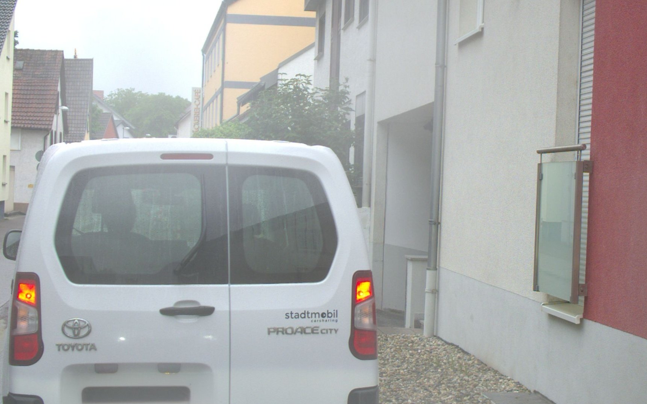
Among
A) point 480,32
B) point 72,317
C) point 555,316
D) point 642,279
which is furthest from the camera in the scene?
point 480,32

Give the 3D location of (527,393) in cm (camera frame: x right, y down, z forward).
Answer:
(156, 145, 987)

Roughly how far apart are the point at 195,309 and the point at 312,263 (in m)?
0.57

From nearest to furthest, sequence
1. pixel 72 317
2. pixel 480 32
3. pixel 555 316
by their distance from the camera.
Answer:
pixel 72 317, pixel 555 316, pixel 480 32

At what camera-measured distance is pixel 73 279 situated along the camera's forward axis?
225 inches

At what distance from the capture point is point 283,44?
178 ft

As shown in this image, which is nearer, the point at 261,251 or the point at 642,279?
the point at 261,251

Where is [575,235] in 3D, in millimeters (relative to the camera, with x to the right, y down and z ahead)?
(1775, 231, 9101)

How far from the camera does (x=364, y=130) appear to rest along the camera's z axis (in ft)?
73.9

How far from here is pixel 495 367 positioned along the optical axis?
11.4 meters

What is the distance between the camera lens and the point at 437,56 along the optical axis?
1515 centimetres

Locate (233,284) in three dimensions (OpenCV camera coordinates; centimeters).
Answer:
(-40, 37, 574)

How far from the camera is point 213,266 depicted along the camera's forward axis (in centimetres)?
576

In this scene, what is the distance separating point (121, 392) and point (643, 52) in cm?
383

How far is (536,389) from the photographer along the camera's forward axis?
994 centimetres

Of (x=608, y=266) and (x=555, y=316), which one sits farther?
(x=555, y=316)

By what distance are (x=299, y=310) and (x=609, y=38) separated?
11.8 feet

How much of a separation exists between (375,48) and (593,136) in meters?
12.6

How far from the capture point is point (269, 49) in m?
54.2

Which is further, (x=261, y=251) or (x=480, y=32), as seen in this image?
(x=480, y=32)

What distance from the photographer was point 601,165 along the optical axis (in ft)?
27.6

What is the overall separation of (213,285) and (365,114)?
17106mm

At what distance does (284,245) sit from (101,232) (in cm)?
83
